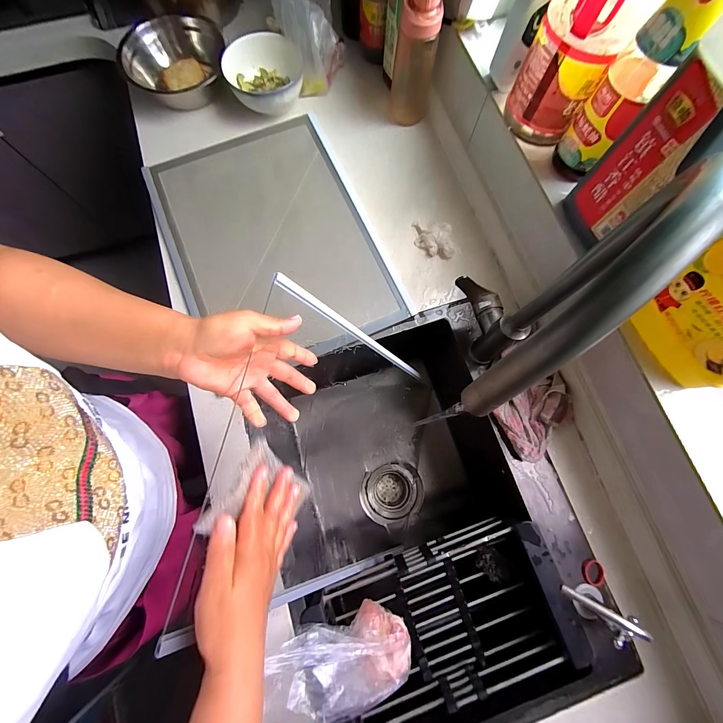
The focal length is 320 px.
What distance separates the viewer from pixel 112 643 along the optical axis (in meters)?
0.368

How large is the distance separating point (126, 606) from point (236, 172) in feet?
2.262

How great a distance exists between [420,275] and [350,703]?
24.35 inches

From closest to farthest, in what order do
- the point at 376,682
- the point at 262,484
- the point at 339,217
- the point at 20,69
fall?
the point at 262,484 < the point at 376,682 < the point at 339,217 < the point at 20,69

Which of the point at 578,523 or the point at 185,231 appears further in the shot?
the point at 185,231

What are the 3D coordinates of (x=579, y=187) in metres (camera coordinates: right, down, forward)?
(0.287, -0.229, 0.417)

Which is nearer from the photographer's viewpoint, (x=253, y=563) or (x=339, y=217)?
(x=253, y=563)

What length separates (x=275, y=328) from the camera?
31.2 cm

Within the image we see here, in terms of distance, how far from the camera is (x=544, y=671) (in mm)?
445

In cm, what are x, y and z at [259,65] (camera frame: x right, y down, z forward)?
(-21.1, -60.8, 65.1)

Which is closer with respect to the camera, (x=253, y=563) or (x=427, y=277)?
(x=253, y=563)

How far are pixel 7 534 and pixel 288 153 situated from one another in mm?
680

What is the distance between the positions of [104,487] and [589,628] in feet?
2.056

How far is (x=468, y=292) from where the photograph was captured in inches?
18.08

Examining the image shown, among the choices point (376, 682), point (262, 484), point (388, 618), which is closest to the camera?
point (262, 484)

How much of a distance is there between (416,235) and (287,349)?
36.3 centimetres

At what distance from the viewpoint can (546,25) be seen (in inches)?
14.90

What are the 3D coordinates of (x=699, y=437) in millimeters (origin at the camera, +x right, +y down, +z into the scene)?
(425, 96, 398)

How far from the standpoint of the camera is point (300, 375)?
0.375 meters

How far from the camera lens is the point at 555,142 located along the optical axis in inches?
18.17

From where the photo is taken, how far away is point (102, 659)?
0.358 metres

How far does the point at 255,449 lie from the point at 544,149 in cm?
57.4

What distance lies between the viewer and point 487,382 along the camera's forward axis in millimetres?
198
